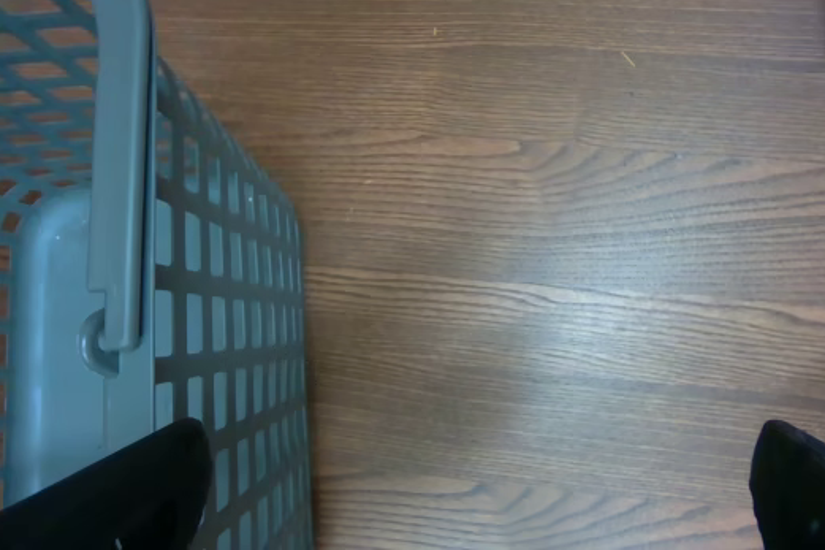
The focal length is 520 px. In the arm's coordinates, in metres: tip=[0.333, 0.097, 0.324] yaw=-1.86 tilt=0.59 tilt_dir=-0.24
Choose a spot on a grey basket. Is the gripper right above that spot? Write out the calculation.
Grey basket: pixel (135, 243)
Spot straight below the gripper: (486, 363)
Error right in the image ≈ -0.112 m
Error up in the image ≈ 0.049 m
Image right, in the arm's axes = (cos(yaw), sin(yaw)) = (cos(-1.86), sin(-1.86)) = (-0.285, -0.958)
Image up, in the arm's axes = (-sin(yaw), cos(yaw)) = (0.958, -0.285)
Move = error right * image right + error up * image up = -0.112 * (-0.285, -0.958) + 0.049 * (0.958, -0.285) = (0.079, 0.093) m
Goal = tip + move = (0.333, 0.097) + (0.079, 0.093) = (0.412, 0.190) m
Distance to move = sqrt(0.079^2 + 0.093^2) = 0.122 m
Lined up (within 0.02 m)? 0.122 >= 0.02, so no
